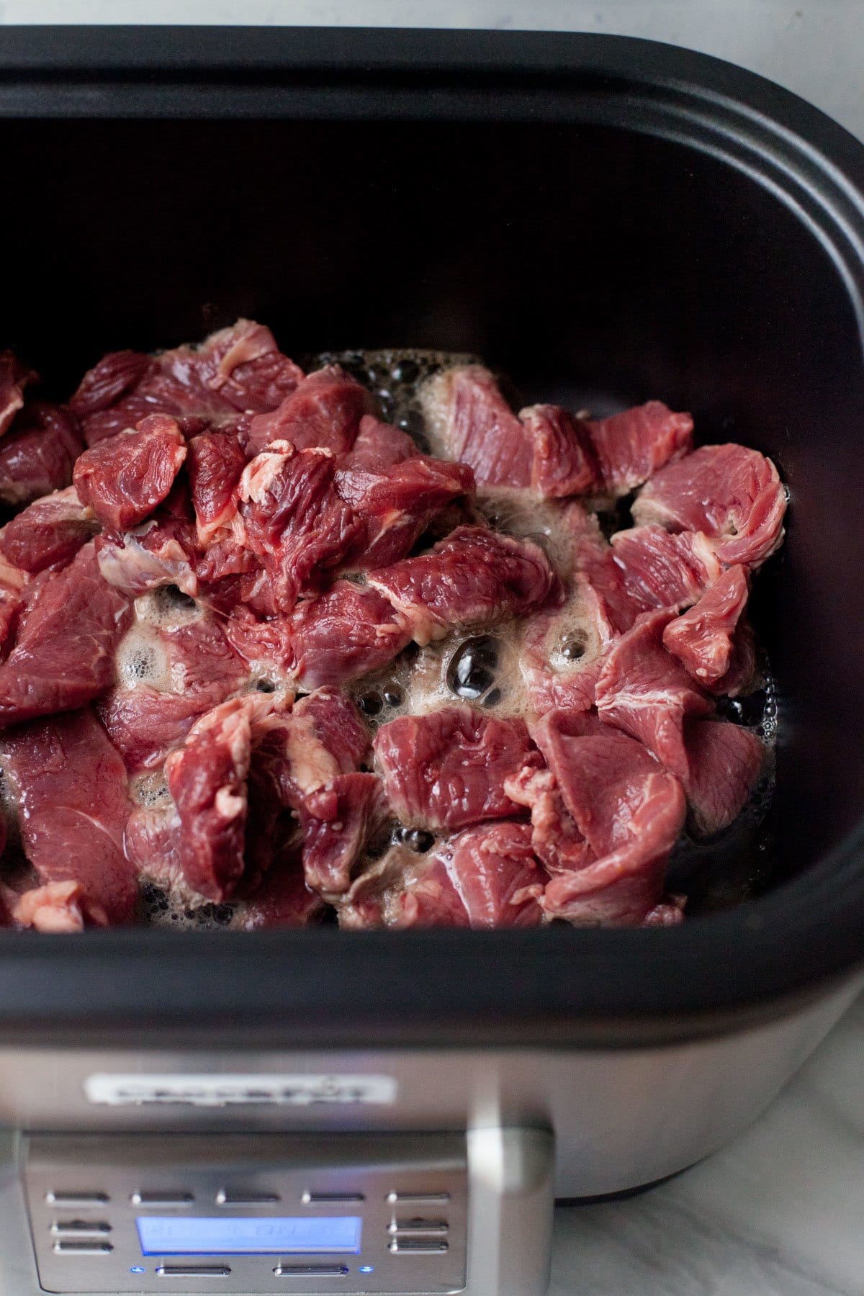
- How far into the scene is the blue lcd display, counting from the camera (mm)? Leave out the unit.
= 466
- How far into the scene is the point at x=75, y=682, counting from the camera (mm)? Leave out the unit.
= 549
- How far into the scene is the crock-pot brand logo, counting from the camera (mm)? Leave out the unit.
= 424
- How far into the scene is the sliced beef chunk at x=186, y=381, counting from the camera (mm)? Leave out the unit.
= 624
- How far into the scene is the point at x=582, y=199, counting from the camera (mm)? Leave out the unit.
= 575
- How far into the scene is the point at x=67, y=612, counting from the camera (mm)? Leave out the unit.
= 564
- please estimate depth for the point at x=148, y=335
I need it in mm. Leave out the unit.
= 630
